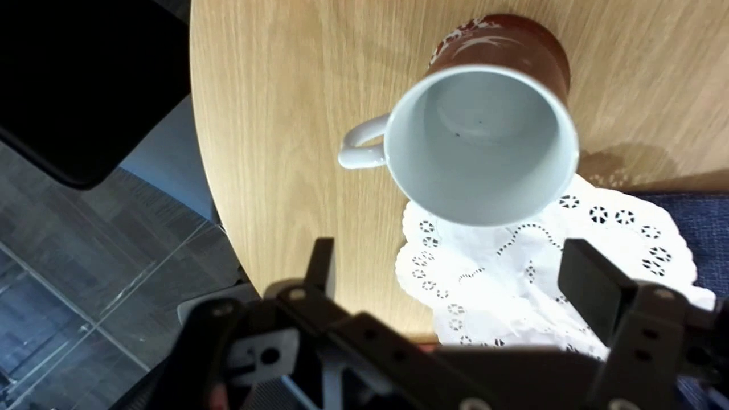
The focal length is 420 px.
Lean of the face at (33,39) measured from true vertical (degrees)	4
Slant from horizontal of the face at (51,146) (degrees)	88
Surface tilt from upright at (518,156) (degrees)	2
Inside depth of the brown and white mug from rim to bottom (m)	0.09
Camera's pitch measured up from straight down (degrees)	42
